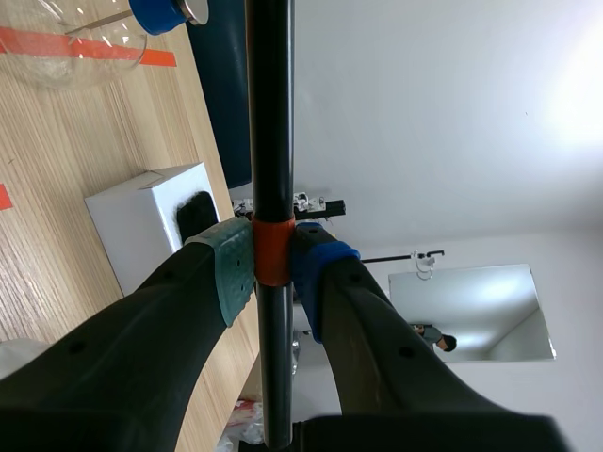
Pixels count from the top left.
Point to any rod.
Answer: (270, 114)
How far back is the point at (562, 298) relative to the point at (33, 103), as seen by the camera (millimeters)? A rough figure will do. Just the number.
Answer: 1912
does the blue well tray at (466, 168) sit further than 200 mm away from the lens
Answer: Blue well tray not found
